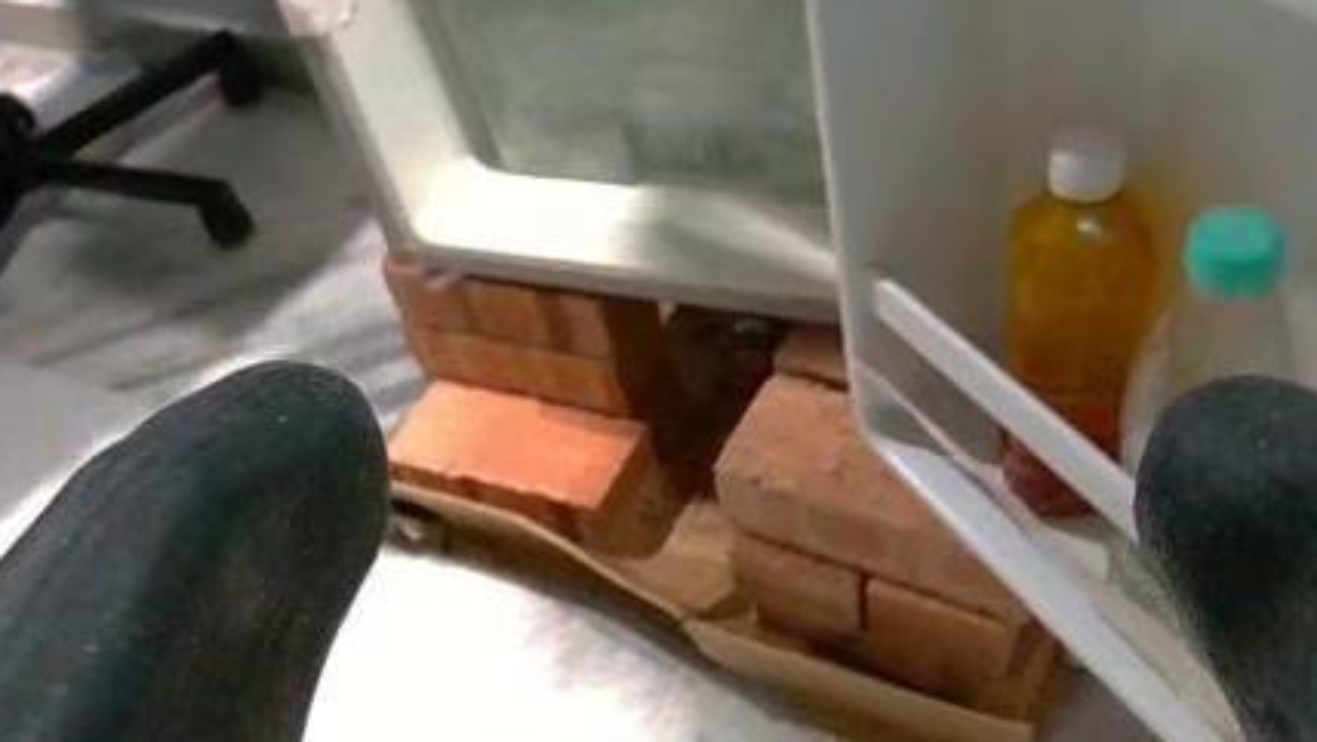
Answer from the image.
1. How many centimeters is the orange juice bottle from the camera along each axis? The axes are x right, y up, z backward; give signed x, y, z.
(15.7, 4.2, -49.8)
